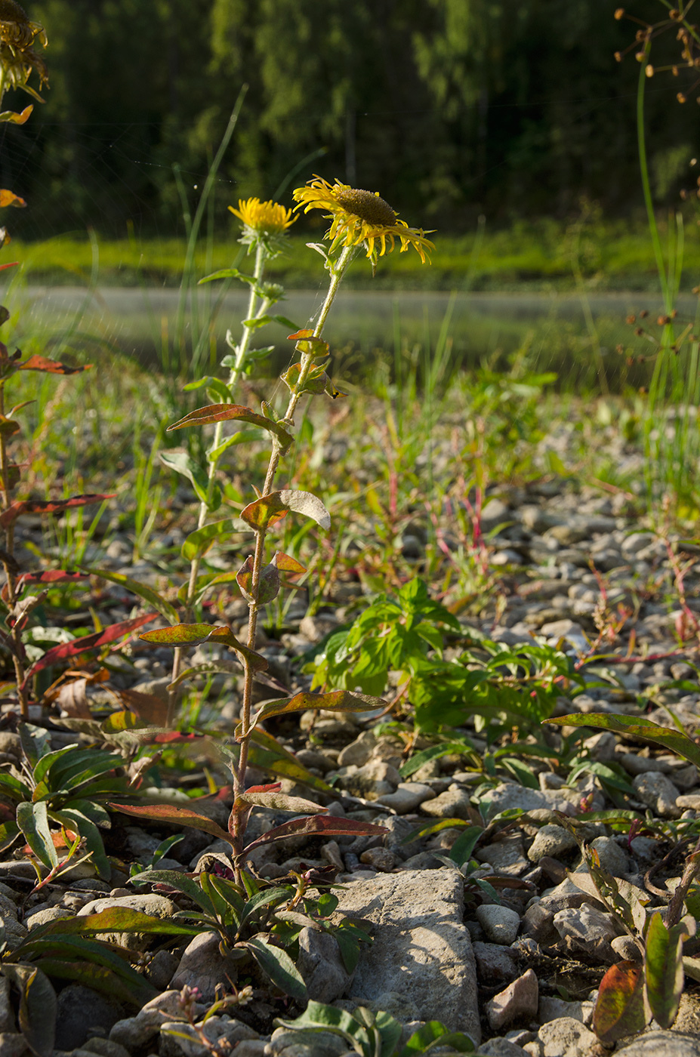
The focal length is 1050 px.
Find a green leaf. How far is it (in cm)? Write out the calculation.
Location: (113, 924)
Endpoints: (33, 930), (198, 928)
Size in the image = sqrt((198 - 33)^2 + (930 - 928)^2) = 165 px
Actual size: about 4.9 cm
Depth = focal length * actual size / size in the image = 1050 * 4.9 / 165 = 31.2 cm
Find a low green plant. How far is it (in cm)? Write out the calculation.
Location: (438, 679)
Endpoints: (325, 641), (581, 685)
Size in the image = sqrt((581 - 325)^2 + (685 - 641)^2) = 260 px
Actual size: about 11.1 cm
Depth = focal length * actual size / size in the image = 1050 * 11.1 / 260 = 44.8 cm
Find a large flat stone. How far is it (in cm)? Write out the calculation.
Location: (414, 948)
Endpoints: (390, 874), (476, 1041)
Size in the image = sqrt((476 - 390)^2 + (1041 - 874)^2) = 188 px
Actual size: about 5.8 cm
Depth = focal length * actual size / size in the image = 1050 * 5.8 / 188 = 32.4 cm
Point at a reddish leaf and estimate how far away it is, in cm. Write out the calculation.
Location: (317, 830)
Endpoints: (243, 848), (383, 826)
Size in the image = sqrt((383 - 243)^2 + (848 - 826)^2) = 142 px
Actual size: about 4.5 cm
Depth = focal length * actual size / size in the image = 1050 * 4.5 / 142 = 33.3 cm
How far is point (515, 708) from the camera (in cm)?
45.3
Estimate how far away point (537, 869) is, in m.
0.375
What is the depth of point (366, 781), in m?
0.437
